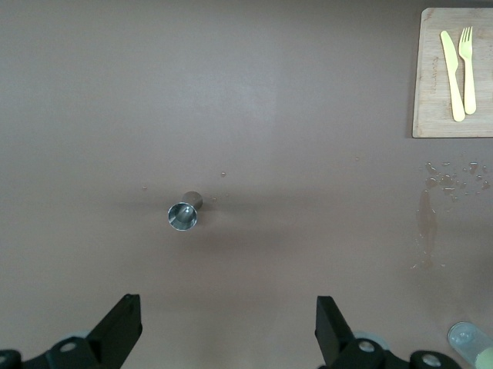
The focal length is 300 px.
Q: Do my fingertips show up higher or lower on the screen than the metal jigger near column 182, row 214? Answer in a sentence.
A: The fingertips are lower in the image.
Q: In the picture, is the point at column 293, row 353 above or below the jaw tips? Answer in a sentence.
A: The point at column 293, row 353 appears below the jaw tips in the picture.
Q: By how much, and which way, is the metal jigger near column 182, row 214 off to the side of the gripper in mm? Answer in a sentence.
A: The arm's lateral step to align the jaws with the metal jigger near column 182, row 214 is 106 mm left.
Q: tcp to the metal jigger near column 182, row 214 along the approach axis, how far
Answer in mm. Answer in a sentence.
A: Depth-wise, along the approach, the metal jigger near column 182, row 214 lies in front of the fingers by 353 mm.
